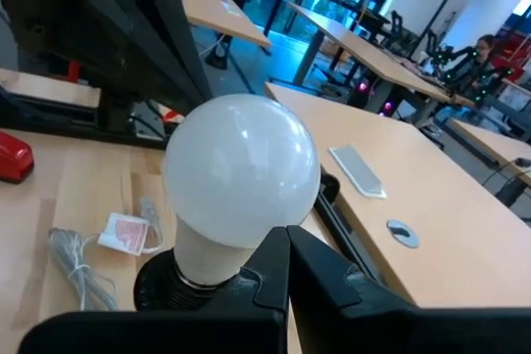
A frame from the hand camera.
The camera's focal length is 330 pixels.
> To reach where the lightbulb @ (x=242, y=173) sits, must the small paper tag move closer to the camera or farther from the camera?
closer
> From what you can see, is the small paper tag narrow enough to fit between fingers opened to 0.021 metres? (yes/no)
no
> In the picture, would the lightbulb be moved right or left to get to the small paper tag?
left
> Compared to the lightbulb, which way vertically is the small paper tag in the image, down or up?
down
